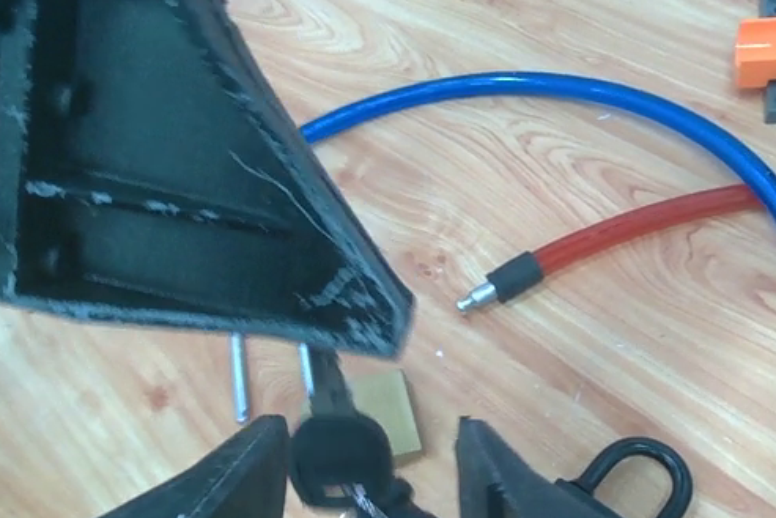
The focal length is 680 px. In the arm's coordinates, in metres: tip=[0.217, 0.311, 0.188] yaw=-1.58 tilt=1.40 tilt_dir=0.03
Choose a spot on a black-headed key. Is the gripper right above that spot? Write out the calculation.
Black-headed key: pixel (336, 451)
Where the gripper would land: (391, 463)
Offset right in the picture ≈ -0.013 m
Offset up in the picture ≈ 0.003 m
Picture right, in the arm's axes = (cos(yaw), sin(yaw)) = (cos(-1.58), sin(-1.58)) = (-0.009, -1.000)
Picture up, in the arm's axes = (-sin(yaw), cos(yaw)) = (1.000, -0.009)
Move = offset right × picture right + offset up × picture up = -0.013 × (-0.009, -1.000) + 0.003 × (1.000, -0.009) = (0.003, 0.013) m
New position = tip + move = (0.217, 0.311) + (0.003, 0.013) = (0.220, 0.324) m
Distance to move = √(0.003² + 0.013²) = 0.013 m
Lined up (within 0.02 m)? 0.013 < 0.02, so yes
